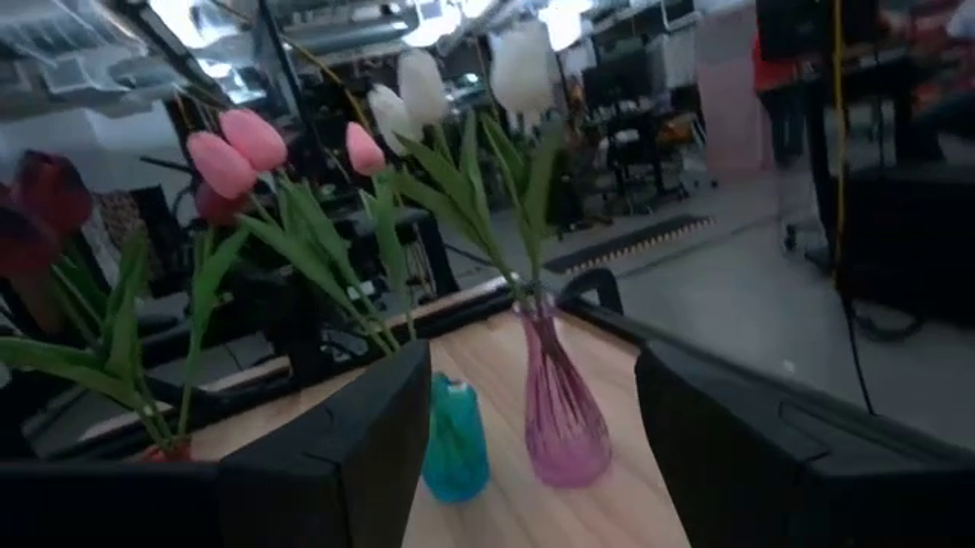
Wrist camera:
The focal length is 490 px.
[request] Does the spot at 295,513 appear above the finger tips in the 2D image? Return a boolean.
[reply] False
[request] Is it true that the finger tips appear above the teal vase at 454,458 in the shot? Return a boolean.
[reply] True
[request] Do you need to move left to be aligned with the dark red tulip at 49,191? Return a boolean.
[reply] True
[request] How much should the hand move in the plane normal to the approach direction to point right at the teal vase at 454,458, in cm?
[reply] left 4.0 / down 21.7
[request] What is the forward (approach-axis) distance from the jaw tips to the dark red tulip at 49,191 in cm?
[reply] 16.7
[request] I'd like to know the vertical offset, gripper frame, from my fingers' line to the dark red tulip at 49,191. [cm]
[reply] up 0.6
